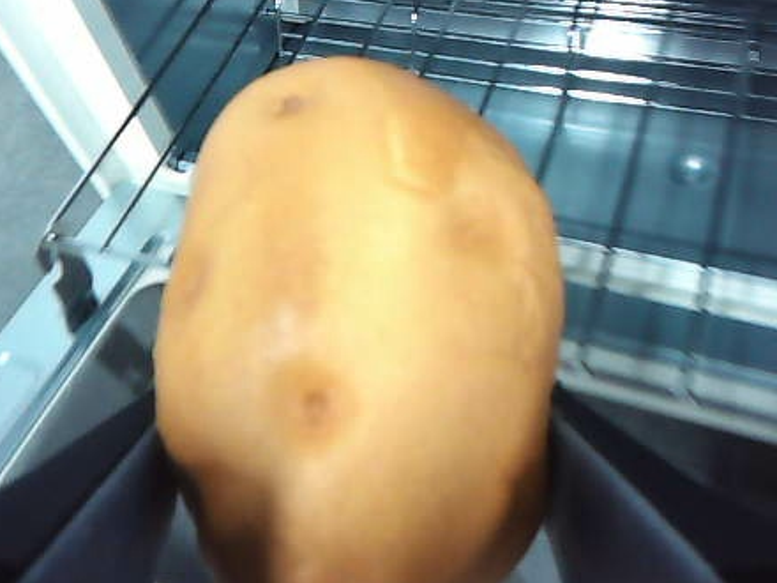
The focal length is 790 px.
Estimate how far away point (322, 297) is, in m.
0.089
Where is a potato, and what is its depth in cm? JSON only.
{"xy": [364, 343], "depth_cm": 8.8}
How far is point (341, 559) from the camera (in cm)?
8.8
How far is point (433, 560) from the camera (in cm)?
9.3
